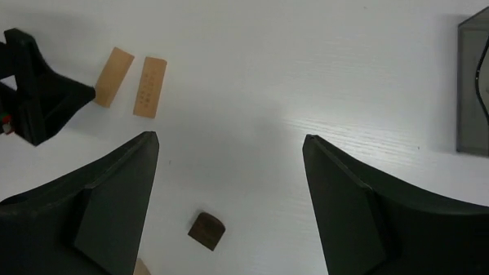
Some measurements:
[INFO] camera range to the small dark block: 368 mm
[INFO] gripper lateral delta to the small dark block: left: 28 mm
